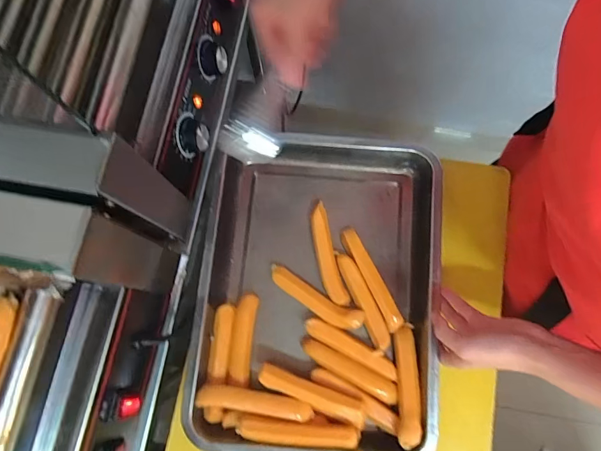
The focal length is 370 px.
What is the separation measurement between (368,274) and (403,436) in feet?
0.651

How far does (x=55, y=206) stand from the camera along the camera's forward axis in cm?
28.4

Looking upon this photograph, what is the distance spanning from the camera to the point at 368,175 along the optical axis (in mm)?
540

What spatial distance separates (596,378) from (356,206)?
0.332m

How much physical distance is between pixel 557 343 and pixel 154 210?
462 mm

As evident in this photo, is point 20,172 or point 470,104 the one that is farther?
point 470,104

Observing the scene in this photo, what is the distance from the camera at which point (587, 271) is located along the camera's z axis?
25.6 centimetres

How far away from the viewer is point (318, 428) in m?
0.441

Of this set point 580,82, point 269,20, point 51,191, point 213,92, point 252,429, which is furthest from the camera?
point 213,92

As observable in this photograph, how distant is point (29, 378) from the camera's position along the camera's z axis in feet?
0.983

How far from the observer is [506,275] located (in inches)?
19.13

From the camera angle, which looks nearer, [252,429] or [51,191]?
[51,191]

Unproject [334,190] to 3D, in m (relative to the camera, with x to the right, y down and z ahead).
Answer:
(0.050, -0.051, 0.546)

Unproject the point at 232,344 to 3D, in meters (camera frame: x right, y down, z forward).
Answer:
(-0.087, 0.154, 0.484)

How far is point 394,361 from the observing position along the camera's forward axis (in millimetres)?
480

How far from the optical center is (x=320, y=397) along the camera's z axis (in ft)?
1.478

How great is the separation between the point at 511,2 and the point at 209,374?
0.957 metres

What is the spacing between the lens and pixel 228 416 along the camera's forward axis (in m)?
0.464

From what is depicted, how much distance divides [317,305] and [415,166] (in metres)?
0.234

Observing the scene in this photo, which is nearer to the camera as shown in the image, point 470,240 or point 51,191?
point 51,191

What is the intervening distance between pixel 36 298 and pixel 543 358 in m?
0.436

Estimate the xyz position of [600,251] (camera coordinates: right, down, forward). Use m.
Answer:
(0.195, 0.017, 0.236)

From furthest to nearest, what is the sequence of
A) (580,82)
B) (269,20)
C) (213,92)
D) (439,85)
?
(439,85)
(213,92)
(269,20)
(580,82)
